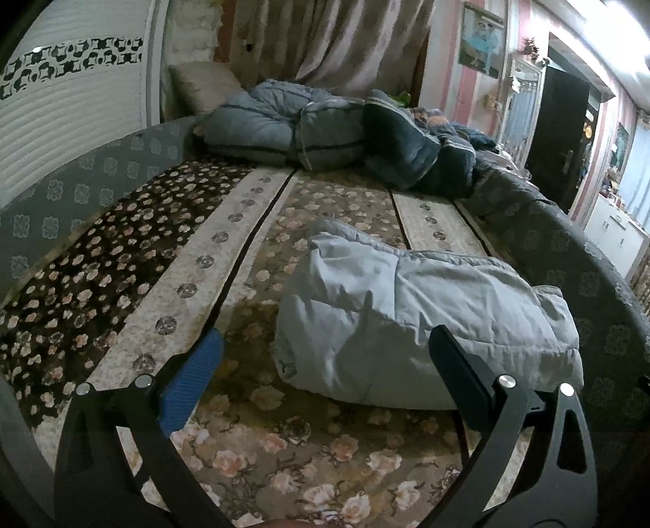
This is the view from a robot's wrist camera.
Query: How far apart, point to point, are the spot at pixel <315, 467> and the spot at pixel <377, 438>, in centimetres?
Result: 9.5 cm
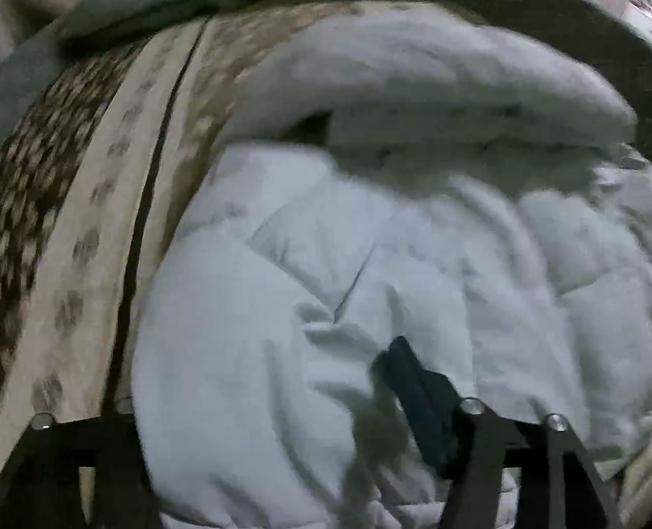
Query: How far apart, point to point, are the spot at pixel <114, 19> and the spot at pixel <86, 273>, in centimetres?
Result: 112.9 cm
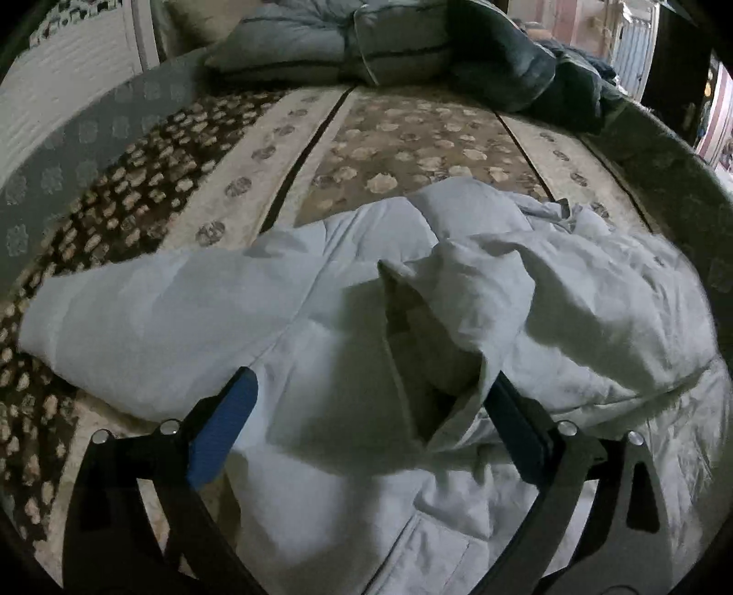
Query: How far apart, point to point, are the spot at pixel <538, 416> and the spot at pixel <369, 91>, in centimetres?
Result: 91.9 cm
